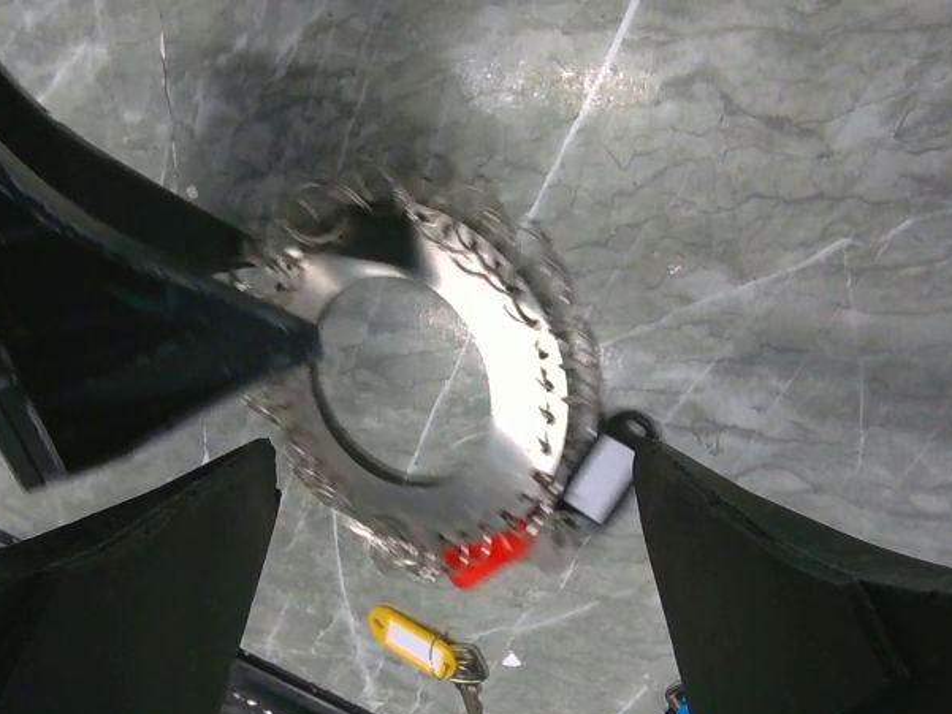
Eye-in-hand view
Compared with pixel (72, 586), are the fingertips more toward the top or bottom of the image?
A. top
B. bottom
A

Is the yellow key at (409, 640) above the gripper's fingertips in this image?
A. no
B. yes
A

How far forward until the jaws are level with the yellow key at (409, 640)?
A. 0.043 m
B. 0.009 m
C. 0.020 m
B

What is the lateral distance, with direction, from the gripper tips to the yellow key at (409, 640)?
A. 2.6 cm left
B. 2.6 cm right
A

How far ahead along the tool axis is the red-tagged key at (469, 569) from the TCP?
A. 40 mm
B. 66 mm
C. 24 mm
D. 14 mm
C

